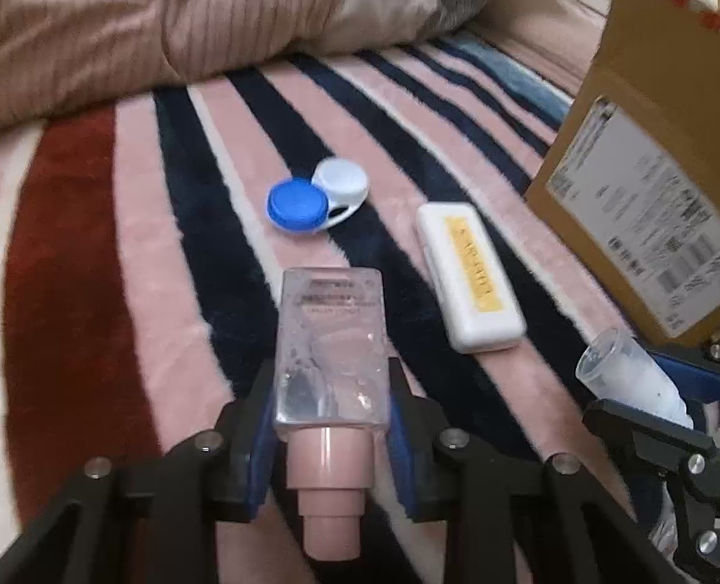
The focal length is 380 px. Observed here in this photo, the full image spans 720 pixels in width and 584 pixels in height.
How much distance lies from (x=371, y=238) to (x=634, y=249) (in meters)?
0.155

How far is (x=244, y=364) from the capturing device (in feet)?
0.469

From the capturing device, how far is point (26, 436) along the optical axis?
100 millimetres

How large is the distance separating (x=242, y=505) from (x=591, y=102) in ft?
0.749

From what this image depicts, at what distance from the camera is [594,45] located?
0.362 m

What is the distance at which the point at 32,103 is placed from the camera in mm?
192

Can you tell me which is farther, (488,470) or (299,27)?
(299,27)

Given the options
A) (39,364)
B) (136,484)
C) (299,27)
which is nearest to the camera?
(136,484)

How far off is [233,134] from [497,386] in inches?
8.66

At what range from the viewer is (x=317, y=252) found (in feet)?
0.594

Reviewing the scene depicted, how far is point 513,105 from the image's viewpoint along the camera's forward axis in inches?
12.82

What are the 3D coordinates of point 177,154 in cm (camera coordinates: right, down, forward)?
(-11.5, -8.7, 20.7)

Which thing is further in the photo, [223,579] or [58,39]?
[58,39]

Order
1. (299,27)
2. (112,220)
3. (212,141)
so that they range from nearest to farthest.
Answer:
(112,220)
(212,141)
(299,27)

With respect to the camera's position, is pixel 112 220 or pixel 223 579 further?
pixel 112 220

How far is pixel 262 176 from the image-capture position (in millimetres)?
205

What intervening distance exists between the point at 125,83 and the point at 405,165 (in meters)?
0.243

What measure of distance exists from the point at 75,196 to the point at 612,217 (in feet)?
1.040

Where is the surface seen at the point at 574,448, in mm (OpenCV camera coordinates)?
(101, 73, 144)

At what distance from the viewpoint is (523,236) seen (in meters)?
0.215

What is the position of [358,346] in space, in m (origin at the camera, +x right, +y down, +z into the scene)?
(0.000, 0.015, 0.104)

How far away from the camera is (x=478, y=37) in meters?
0.443

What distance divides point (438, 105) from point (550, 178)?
132 millimetres
